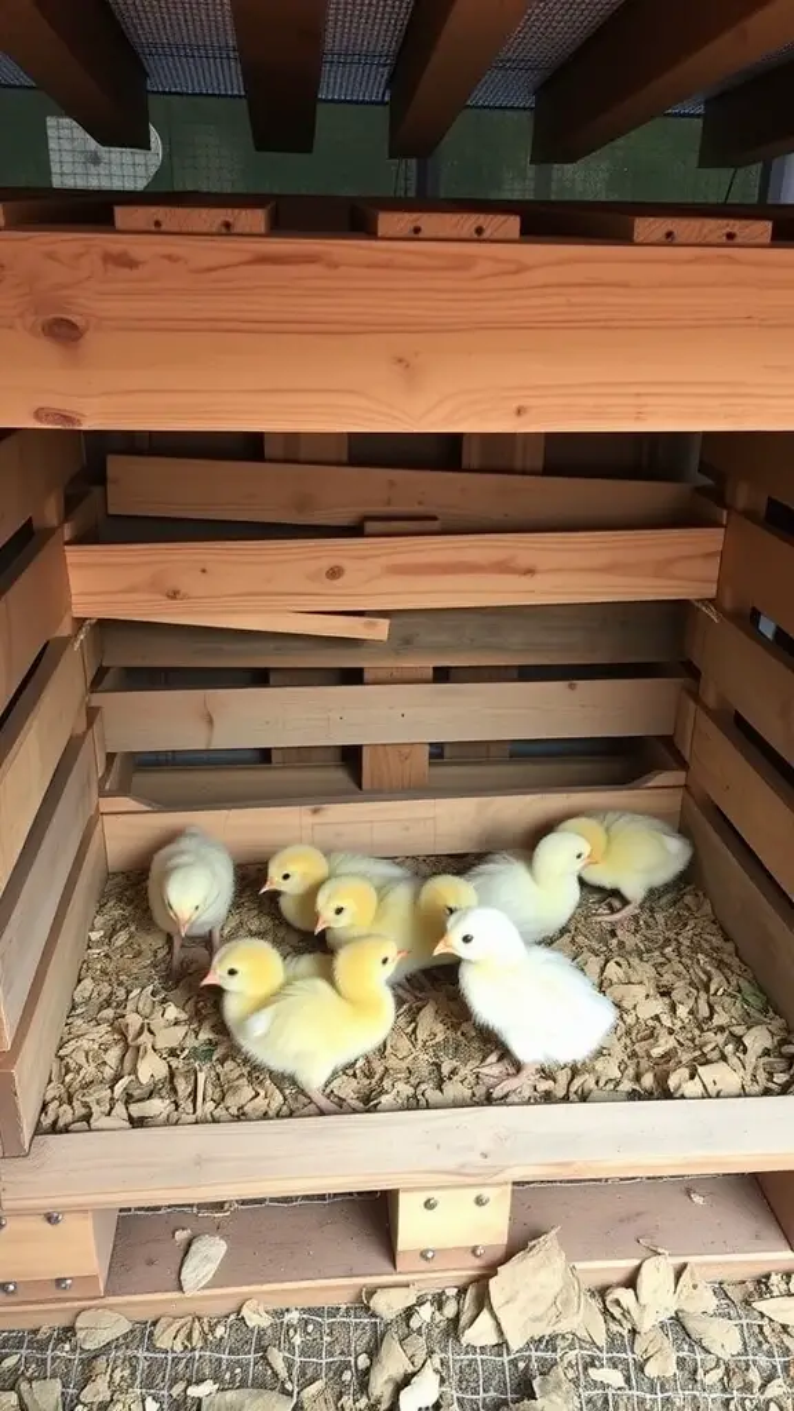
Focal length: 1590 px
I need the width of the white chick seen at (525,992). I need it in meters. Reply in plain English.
Just about 0.062 m.
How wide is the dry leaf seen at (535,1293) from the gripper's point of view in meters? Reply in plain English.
The dry leaf seen at (535,1293): about 0.055 m.
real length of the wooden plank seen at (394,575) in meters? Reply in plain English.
I'd guess 0.450 m.
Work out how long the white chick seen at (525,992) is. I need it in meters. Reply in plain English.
0.118 m.
